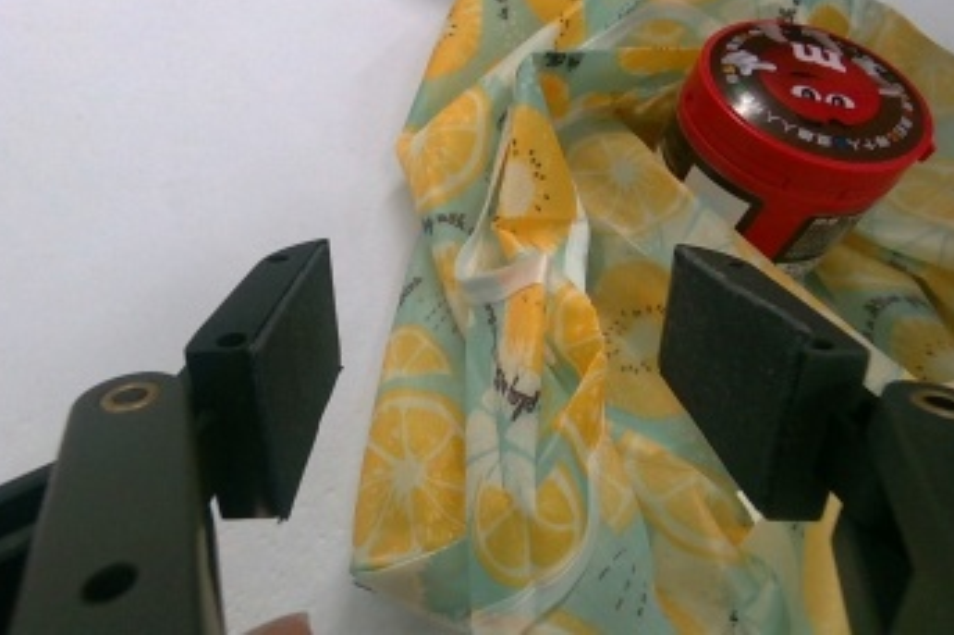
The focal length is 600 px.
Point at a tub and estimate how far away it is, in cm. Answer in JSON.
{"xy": [800, 123], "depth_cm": 15.3}
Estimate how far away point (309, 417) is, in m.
0.093
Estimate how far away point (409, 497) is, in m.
0.145
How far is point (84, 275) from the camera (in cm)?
19.8
